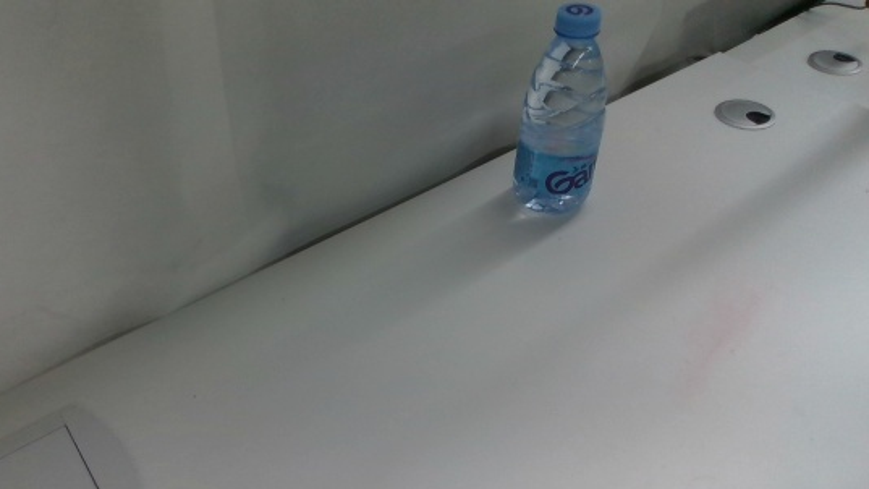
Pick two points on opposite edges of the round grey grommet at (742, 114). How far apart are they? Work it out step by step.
Real size ~ 5.4 cm
Endpoints: (716, 114), (774, 114)
Size in pixels = 774 - 716 = 58 px
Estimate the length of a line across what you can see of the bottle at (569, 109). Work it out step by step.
Real size ~ 6.1 cm
Endpoints: (525, 103), (604, 115)
Size in pixels = sqrt((604 - 525)**2 + (115 - 103)**2) = 80 px
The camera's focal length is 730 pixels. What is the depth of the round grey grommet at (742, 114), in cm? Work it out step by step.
Depth = focal length * real size / size in pixels = 730 * 5.4 / 58 = 68.0 cm
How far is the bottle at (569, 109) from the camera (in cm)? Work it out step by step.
Depth = focal length * real size / size in pixels = 730 * 6.1 / 80 = 55.7 cm
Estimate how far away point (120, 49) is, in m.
0.419
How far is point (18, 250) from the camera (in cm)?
45.8
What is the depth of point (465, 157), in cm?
69.1
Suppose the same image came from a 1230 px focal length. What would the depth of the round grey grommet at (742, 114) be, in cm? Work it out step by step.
Depth = focal length * real size / size in pixels = 1230 * 5.4 / 58 = 114.5 cm
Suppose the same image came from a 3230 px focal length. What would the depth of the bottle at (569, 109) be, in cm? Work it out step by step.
Depth = focal length * real size / size in pixels = 3230 * 6.1 / 80 = 246.3 cm
